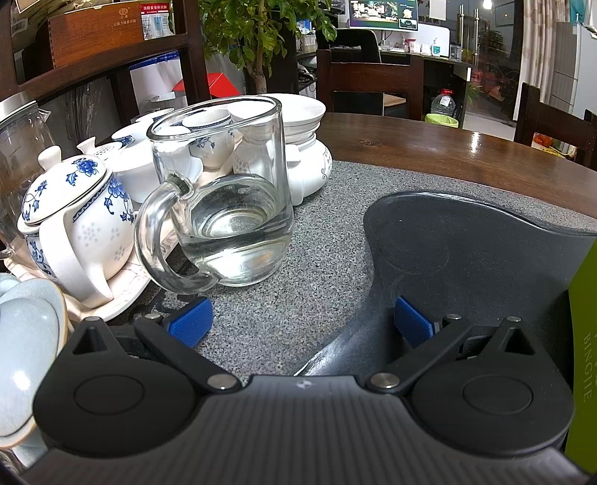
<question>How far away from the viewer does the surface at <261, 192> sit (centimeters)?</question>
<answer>13.5 centimeters</answer>
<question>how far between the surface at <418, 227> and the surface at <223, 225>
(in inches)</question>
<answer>5.8 inches</answer>
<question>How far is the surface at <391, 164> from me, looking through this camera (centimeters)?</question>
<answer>28.5 centimeters</answer>
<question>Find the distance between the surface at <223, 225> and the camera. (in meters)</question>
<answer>0.134 meters</answer>
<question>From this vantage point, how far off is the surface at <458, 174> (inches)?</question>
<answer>10.6 inches</answer>
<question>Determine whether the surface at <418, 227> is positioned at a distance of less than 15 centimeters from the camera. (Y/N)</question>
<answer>N</answer>
